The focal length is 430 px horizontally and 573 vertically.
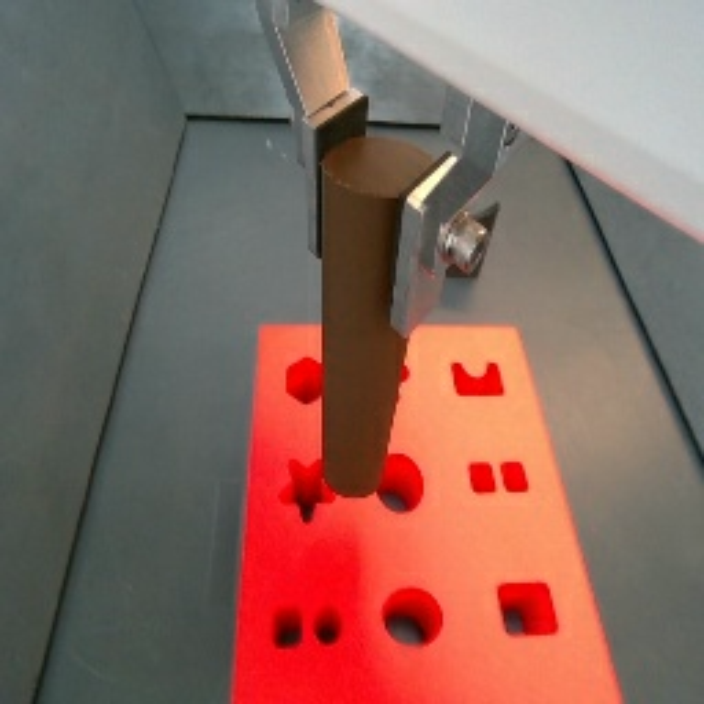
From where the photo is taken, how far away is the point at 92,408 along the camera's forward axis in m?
0.36

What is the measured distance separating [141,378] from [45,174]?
0.16 m

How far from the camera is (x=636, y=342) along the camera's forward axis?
45.0 cm

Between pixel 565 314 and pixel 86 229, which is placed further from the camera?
pixel 565 314

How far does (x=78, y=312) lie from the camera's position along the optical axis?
1.225 feet

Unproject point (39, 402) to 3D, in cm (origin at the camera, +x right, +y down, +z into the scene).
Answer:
(-23.2, 2.7, 32.5)

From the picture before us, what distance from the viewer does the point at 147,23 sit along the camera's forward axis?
567 mm

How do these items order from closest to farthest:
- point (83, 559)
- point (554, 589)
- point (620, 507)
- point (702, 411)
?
point (554, 589) → point (83, 559) → point (620, 507) → point (702, 411)

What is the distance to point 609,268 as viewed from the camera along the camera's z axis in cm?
50.2

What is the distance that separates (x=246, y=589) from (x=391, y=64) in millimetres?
541

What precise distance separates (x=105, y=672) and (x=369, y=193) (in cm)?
30.3

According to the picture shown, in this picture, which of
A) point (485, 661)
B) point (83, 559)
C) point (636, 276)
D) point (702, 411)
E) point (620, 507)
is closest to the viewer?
point (485, 661)

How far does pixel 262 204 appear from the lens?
0.52m

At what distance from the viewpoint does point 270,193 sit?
0.53 meters

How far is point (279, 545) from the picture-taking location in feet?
0.93

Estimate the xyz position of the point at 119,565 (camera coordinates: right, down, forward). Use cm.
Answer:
(-16.6, 11.7, 31.7)

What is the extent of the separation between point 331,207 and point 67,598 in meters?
0.31

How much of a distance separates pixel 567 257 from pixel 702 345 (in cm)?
14.9

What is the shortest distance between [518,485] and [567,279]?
0.25 meters

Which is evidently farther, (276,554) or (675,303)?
(675,303)

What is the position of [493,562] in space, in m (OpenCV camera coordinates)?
(0.100, 0.103, 0.284)

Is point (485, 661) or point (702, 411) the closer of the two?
point (485, 661)

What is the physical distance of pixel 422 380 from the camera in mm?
350
